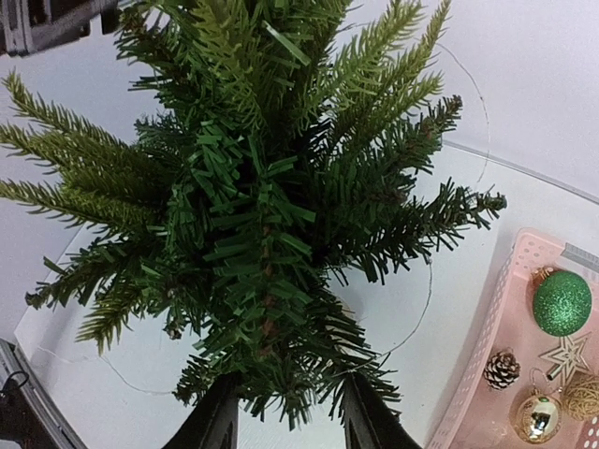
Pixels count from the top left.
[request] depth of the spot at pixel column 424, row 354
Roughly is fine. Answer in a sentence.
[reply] It's about 334 millimeters away.
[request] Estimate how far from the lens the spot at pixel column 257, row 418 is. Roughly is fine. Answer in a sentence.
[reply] The depth is 331 millimeters.
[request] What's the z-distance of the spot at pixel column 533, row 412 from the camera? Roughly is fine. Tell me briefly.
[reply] Somewhere near 231 millimeters.
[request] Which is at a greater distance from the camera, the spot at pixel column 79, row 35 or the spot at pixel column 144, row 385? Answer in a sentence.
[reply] The spot at pixel column 144, row 385 is deeper.
